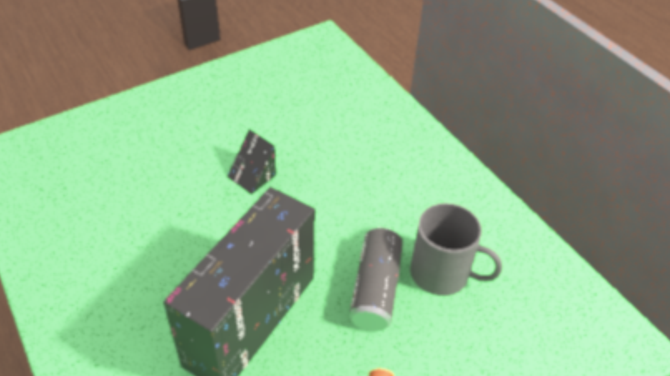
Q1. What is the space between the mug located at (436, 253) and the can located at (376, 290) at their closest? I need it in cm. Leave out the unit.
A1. 1.4

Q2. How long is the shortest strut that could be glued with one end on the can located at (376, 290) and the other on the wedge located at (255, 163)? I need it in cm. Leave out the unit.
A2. 18.6

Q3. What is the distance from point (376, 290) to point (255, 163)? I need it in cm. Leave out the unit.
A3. 28.7

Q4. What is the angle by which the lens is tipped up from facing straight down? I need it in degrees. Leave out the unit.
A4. 42

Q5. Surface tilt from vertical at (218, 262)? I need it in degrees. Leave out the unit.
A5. 90

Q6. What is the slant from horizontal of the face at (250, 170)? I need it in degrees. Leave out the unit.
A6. 50

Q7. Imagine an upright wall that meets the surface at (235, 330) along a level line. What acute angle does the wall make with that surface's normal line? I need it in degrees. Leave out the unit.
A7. 90

